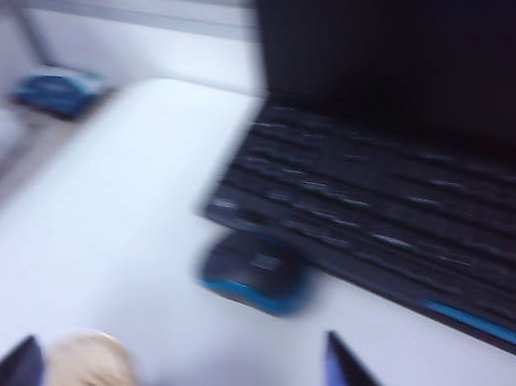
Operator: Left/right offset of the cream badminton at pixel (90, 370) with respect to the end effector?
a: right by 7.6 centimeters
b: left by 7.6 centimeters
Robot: b
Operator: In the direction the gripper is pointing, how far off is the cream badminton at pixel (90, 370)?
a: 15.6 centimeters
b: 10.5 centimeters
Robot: b
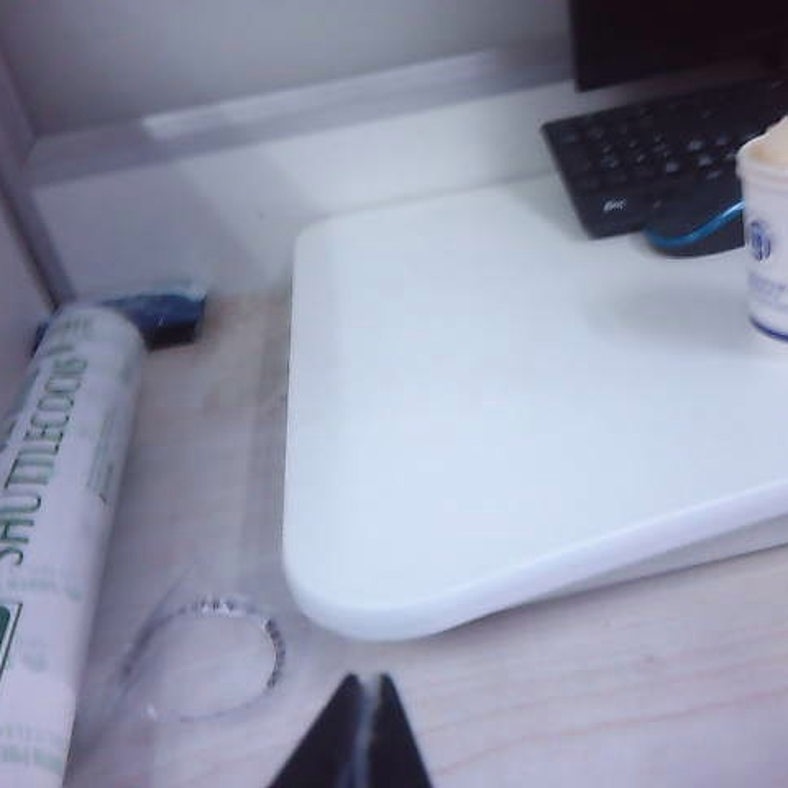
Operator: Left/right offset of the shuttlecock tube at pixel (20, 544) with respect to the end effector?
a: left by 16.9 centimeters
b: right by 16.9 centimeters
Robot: a
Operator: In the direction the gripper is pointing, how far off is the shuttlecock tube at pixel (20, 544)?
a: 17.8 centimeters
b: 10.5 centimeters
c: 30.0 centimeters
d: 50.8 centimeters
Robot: a
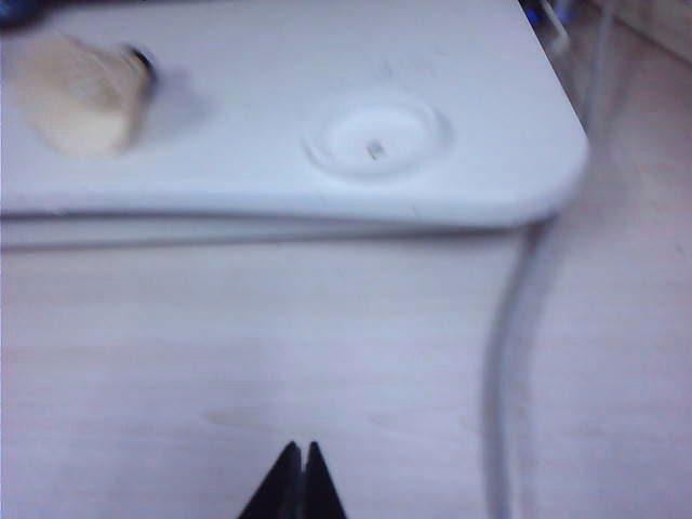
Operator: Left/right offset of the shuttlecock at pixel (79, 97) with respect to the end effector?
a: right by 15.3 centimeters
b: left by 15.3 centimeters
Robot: b
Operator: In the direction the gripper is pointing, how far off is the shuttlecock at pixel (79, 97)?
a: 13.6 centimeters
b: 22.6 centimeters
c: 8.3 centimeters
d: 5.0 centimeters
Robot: b
